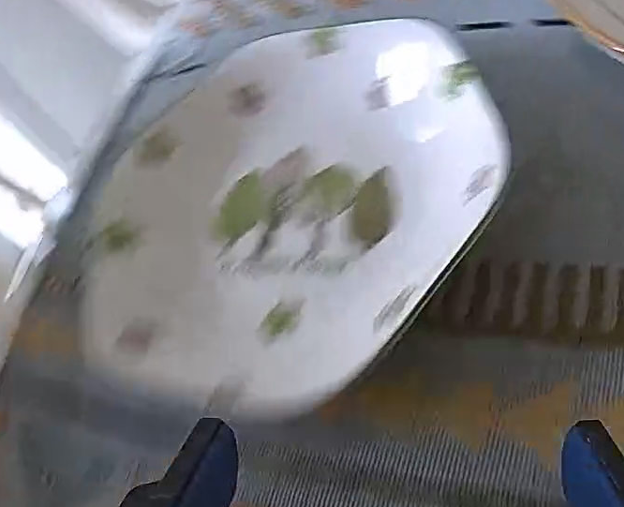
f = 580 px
depth at pixel (x=274, y=113) (centimetres)	28.1
pixel (x=403, y=98) depth value (centimetres)	23.9
lens-to-pixel (x=428, y=246) distance (centimetres)	19.5
pixel (x=148, y=431) distance to camera (centimetres)	23.3
